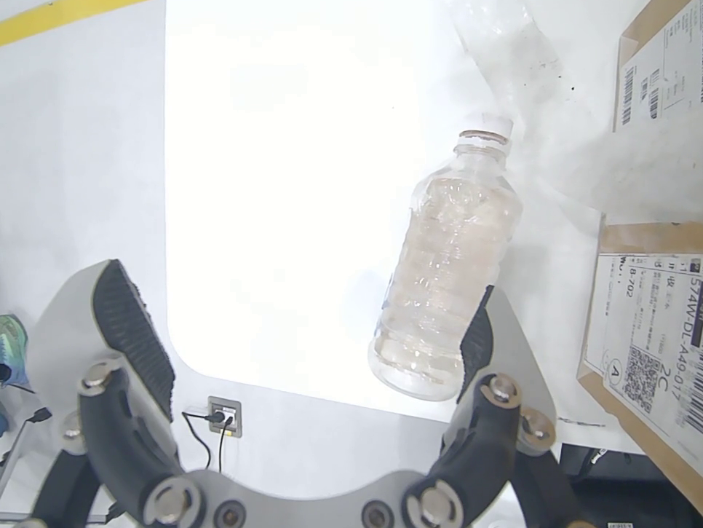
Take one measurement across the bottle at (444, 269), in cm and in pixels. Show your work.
Real size ≈ 17.8 cm
Edge pixels: (402, 392), (497, 116)
Size in pixels = sqrt((497 - 402)^2 + (392 - 116)^2) = 292 px
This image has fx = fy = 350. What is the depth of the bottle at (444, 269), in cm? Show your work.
Distance from the camera = focal length * real size / size in pixels = 350 * 17.8 / 292 = 21.3 cm
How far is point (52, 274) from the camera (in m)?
1.226
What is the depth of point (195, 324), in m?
0.338
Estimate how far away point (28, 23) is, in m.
1.168
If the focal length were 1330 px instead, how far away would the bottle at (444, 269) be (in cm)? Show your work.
Distance from the camera = focal length * real size / size in pixels = 1330 * 17.8 / 292 = 81.1 cm
